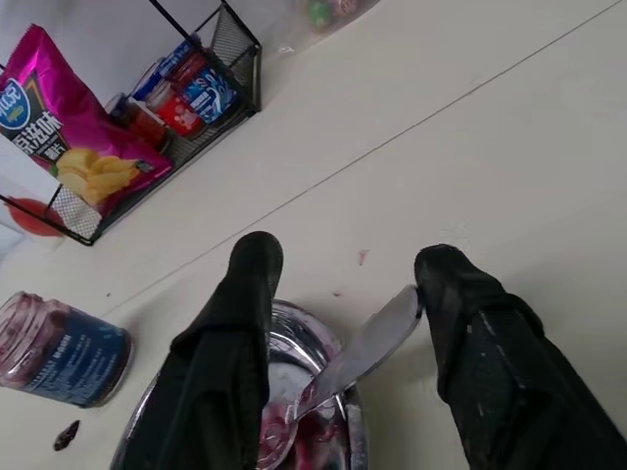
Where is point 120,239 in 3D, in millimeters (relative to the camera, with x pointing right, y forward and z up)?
(-218, 442, -5)

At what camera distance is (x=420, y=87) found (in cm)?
24.5

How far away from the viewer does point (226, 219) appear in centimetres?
30.8

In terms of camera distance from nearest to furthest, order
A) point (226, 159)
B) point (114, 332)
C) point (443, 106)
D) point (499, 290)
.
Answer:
point (499, 290) → point (443, 106) → point (114, 332) → point (226, 159)

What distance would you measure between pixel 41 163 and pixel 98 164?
0.07 meters

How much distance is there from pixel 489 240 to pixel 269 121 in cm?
26.1

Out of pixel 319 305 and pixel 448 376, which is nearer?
pixel 448 376

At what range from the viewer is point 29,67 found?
15.45 inches

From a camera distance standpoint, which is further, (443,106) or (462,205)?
(443,106)

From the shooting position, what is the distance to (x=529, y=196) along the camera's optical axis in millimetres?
155

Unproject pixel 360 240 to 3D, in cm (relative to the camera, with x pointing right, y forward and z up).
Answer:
(2.6, 20.0, -0.3)

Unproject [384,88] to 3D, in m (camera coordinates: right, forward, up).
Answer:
(0.053, 0.272, 0.103)

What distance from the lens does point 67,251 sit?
22.29 inches

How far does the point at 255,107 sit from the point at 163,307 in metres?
0.22

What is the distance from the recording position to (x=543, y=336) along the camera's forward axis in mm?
67

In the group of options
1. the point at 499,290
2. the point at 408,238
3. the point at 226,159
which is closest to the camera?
the point at 499,290

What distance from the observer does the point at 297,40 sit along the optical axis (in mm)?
430

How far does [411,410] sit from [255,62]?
1.348 ft

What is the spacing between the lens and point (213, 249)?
29.4cm

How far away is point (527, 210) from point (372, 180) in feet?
0.29

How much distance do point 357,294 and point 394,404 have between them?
2.13 inches

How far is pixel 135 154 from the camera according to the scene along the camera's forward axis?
0.44 metres

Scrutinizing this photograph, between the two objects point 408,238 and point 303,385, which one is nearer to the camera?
point 303,385
